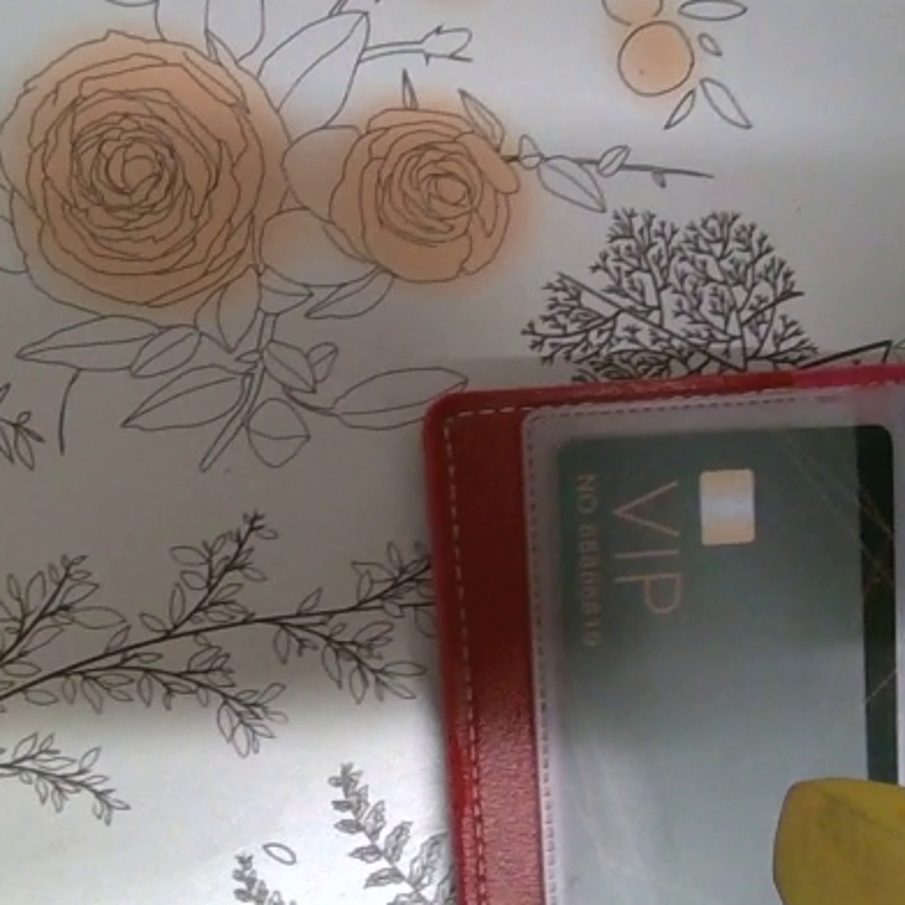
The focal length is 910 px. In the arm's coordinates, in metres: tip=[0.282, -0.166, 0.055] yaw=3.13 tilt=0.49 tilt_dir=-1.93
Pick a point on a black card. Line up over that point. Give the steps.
Black card: at (723, 626)
Where the gripper would land: (348, 718)
Error right in the picture ≈ 0.057 m
Error up in the picture ≈ 0.012 m
Picture right, in the arm's axes = (cos(yaw), sin(yaw)) = (cos(3.13), sin(3.13)) = (-1.000, 0.012)
Picture up, in the arm's axes = (-sin(yaw), cos(yaw)) = (-0.012, -1.000)
Move = error right × picture right + error up × picture up = 0.057 × (-1.000, 0.012) + 0.012 × (-0.012, -1.000) = (-0.057, -0.011) m
Target = tip + move = (0.282, -0.166) + (-0.057, -0.011) = (0.225, -0.177) m
Distance to move = √((-0.057)² + (-0.011)²) = 0.058 m
Lined up to begin with (within 0.02 m)? 0.058 ≥ 0.02, so no
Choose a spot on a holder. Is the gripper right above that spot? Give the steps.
Holder: at (473, 741)
Where the gripper would land: (348, 718)
Error right in the picture ≈ 0.018 m
Error up in the picture ≈ -0.004 m
Picture right, in the arm's axes = (cos(yaw), sin(yaw)) = (cos(3.13), sin(3.13)) = (-1.000, 0.012)
Picture up, in the arm's axes = (-sin(yaw), cos(yaw)) = (-0.012, -1.000)
Move = error right × picture right + error up × picture up = 0.018 × (-1.000, 0.012) + (-0.004) × (-0.012, -1.000) = (-0.018, 0.004) m
Target = tip + move = (0.282, -0.166) + (-0.018, 0.004) = (0.264, -0.162) m
Distance to move = √((-0.018)² + 0.004²) = 0.018 m
Lined up (within 0.02 m)? 0.018 < 0.02, so yes
